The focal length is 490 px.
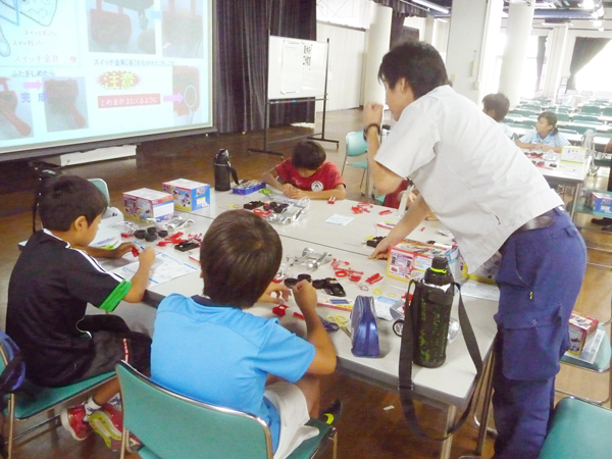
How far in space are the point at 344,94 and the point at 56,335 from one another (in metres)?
11.2

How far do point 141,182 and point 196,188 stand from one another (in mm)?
3058

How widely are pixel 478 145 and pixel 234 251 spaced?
72 cm

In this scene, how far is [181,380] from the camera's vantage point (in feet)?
3.27

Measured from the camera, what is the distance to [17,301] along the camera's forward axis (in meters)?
1.41

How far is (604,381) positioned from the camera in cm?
221

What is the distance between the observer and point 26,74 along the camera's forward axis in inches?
136

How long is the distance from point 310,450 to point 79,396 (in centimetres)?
72

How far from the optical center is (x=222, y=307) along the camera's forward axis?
101 centimetres

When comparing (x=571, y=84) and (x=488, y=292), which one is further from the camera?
(x=571, y=84)

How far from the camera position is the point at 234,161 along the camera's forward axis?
6230mm

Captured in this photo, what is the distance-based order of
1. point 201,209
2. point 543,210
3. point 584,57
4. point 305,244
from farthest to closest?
point 584,57, point 201,209, point 305,244, point 543,210

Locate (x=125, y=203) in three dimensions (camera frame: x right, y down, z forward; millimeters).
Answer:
(-795, -115, 2146)

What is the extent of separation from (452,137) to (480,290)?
0.54 metres

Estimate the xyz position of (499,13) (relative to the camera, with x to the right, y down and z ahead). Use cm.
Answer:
(245, -273, 616)

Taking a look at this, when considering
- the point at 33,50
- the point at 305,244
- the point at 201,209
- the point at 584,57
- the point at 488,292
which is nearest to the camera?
the point at 488,292

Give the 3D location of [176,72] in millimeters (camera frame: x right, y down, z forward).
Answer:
(-1150, -1395, 4332)

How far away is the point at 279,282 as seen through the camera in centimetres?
155

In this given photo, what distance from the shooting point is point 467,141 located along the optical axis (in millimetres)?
1297

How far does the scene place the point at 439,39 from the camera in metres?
15.6

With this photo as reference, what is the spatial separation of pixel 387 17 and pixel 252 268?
36.6ft

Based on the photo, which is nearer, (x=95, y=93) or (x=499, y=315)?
(x=499, y=315)

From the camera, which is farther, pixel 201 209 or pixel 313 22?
pixel 313 22
